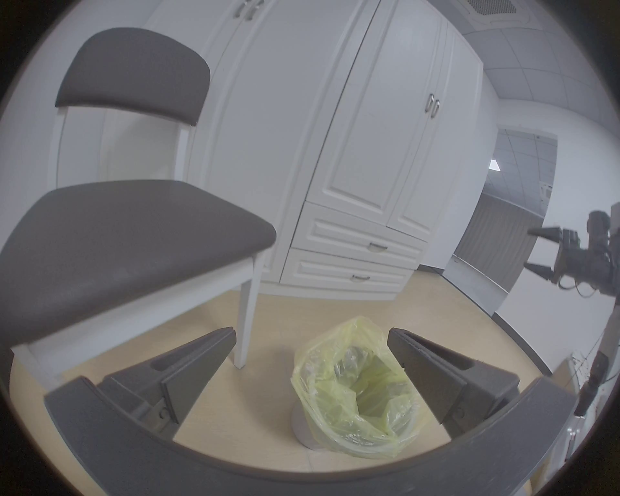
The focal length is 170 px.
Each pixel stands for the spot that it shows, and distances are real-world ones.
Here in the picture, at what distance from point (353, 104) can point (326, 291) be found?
79.4 centimetres

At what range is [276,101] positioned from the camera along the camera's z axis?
0.399 m

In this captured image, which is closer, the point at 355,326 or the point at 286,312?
the point at 355,326

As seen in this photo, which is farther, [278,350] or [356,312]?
[356,312]

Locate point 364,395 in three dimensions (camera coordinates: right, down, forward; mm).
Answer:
(123, 330, 291)

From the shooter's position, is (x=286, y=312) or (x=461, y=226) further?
(x=461, y=226)

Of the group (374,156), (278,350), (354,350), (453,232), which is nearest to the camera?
(354,350)

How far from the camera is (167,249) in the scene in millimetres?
119

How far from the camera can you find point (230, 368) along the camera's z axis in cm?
39.3

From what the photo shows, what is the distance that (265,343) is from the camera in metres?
0.520

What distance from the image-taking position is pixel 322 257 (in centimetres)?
70.8

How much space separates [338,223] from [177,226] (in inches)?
22.09

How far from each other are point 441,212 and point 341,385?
97.7cm

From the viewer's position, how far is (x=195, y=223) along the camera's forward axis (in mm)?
177

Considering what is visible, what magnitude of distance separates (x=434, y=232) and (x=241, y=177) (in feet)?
3.324

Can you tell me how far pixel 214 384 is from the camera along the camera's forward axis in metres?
0.336

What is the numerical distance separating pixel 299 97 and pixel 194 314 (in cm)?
80.7

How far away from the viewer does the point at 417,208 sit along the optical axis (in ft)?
2.366

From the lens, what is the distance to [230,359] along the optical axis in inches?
16.54

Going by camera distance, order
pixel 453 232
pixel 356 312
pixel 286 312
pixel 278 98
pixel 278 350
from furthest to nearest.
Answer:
pixel 453 232
pixel 356 312
pixel 286 312
pixel 278 350
pixel 278 98

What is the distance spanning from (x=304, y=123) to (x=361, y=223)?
1.416ft

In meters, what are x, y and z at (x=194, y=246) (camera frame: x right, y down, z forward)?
(-0.109, -0.002, 0.141)

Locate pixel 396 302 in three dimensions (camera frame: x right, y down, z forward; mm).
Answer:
(582, 364, 1025)
